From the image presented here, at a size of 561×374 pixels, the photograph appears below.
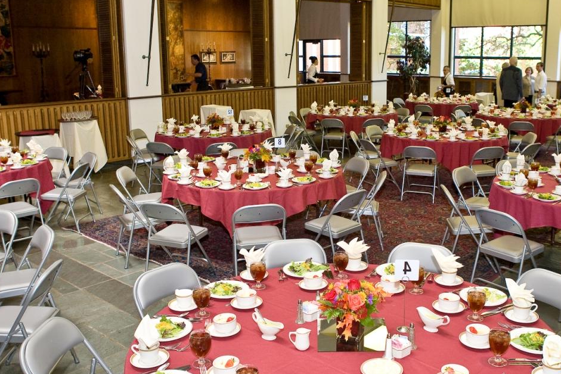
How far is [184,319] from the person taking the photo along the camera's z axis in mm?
3041

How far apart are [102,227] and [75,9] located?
27.2 ft

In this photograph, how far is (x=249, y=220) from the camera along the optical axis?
16.8 ft

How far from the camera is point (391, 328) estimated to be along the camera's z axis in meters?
2.87

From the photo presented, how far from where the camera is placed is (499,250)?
4.89 m

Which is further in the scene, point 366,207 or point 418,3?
point 418,3

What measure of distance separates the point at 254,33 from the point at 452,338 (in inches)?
467

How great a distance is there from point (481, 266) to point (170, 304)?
146 inches

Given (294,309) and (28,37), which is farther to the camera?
(28,37)

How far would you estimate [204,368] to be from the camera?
2.59 metres

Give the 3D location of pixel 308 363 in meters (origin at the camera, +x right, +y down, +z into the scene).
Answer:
(0.13, 0.78, 2.60)

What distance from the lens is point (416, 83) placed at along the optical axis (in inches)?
773

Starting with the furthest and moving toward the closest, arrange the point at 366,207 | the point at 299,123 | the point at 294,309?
the point at 299,123, the point at 366,207, the point at 294,309

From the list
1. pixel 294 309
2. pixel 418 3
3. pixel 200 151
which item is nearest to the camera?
pixel 294 309

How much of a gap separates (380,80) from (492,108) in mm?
5590

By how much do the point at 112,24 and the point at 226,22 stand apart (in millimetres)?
5808

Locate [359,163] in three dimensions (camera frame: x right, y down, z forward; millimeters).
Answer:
(929, -279, 6832)

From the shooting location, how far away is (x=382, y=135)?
32.0 ft

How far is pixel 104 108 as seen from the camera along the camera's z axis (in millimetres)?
11243

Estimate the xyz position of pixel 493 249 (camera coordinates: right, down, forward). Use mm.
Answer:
(1815, 529, 4924)

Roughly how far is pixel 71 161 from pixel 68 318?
608cm

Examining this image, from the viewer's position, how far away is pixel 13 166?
714 centimetres

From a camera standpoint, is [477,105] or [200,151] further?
[477,105]
